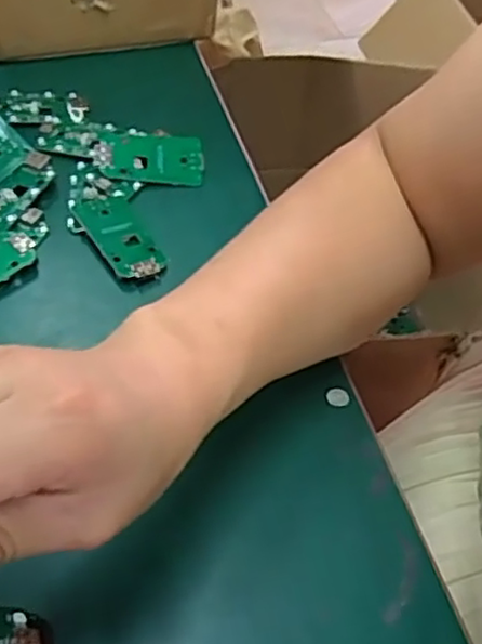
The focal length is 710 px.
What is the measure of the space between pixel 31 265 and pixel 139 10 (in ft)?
0.72

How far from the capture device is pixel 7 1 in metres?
0.45

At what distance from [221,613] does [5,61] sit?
395mm

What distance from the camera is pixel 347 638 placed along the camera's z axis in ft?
0.88

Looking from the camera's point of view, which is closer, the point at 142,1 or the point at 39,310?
the point at 39,310

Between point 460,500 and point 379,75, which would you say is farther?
point 379,75

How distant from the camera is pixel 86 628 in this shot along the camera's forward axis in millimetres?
258

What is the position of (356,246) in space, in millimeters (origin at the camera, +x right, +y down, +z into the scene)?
(48, -32, 308)

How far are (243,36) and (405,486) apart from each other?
1051mm

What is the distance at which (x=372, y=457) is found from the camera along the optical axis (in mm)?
315

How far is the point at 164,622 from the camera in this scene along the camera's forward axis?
10.41 inches

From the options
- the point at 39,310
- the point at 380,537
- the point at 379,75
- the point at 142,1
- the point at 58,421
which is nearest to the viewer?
the point at 58,421

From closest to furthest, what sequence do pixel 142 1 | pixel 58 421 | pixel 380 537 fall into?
pixel 58 421
pixel 380 537
pixel 142 1

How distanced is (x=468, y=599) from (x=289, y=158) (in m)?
0.73

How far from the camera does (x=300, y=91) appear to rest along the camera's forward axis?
2.852 feet

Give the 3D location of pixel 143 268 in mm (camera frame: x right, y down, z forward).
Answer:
(-52, -27, 367)

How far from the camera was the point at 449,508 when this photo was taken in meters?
0.32

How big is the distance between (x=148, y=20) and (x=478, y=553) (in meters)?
0.39

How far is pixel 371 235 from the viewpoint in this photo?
31.3 cm

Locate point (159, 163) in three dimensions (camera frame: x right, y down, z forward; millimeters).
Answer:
(-49, -93, 421)

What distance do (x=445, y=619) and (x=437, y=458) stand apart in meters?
0.09

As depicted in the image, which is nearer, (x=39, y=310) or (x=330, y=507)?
(x=330, y=507)

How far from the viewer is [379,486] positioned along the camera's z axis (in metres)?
0.31
